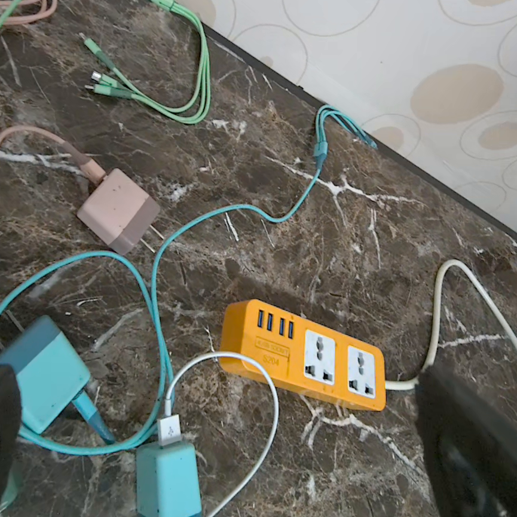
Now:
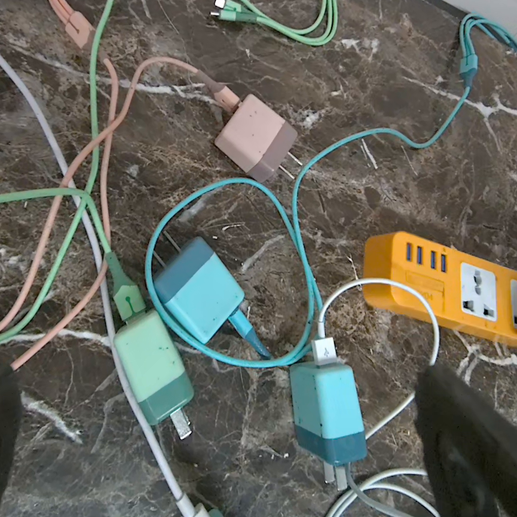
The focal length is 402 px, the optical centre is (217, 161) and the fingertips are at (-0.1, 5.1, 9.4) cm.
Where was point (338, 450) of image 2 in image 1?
out of view
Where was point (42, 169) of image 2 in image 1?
out of view
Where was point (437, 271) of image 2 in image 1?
[285, 337]
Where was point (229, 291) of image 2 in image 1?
[73, 373]
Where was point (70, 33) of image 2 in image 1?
out of view
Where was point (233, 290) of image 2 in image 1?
[78, 372]
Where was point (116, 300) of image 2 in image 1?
out of view
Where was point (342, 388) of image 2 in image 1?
[182, 468]
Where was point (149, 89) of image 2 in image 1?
[10, 157]
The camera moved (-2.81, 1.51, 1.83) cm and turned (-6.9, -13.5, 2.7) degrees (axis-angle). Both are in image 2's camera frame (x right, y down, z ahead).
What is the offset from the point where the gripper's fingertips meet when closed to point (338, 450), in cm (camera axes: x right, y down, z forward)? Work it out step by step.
Match in image 1: out of view, so can't triangulate
Depth ≈ 22.3 cm
Right of the camera ≈ 6.7 cm
Down from the camera ≈ 15.0 cm
From the fingertips = (right, down, depth) - fingertips = (6.7, 15.0, 22.3) - (-0.1, 5.1, 9.4) = (6.8, 9.9, 12.9) cm
Would the fingertips close on that exact spot? no
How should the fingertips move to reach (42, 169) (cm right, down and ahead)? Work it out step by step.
Match in image 1: out of view, so can't triangulate
Depth ≈ 25.2 cm
Right of the camera = (x - centre x) * depth / focal length = (42 - 217) * 25.2 / 402 = -11.0 cm
Down from the camera = (y - centre y) * depth / focal length = (169 - 161) * 25.2 / 402 = 0.5 cm
From the fingertips = (right, down, depth) - fingertips = (-11.0, 0.5, 25.2) - (-0.1, 5.1, 9.4) = (-10.9, -4.6, 15.8) cm
Would the fingertips close on that exact spot? no
